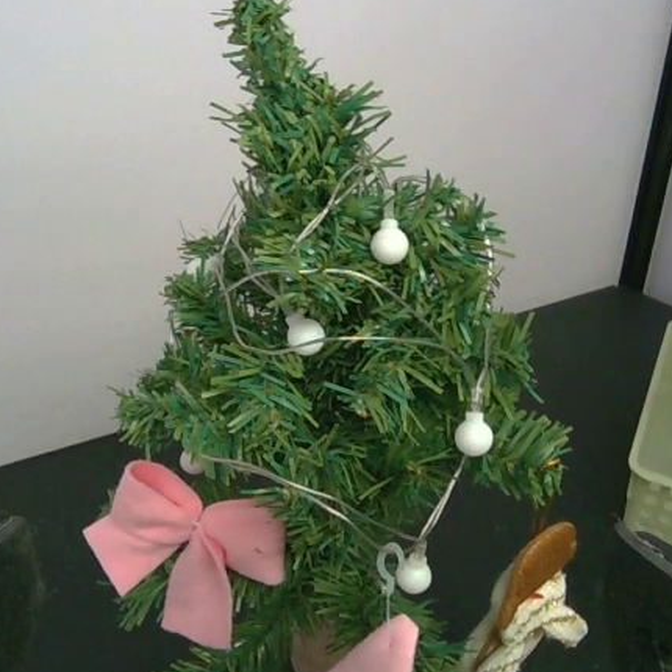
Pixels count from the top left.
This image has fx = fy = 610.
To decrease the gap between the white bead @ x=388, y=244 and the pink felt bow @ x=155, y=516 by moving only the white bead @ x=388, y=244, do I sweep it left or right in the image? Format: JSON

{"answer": "left"}

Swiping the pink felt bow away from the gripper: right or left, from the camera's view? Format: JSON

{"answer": "left"}

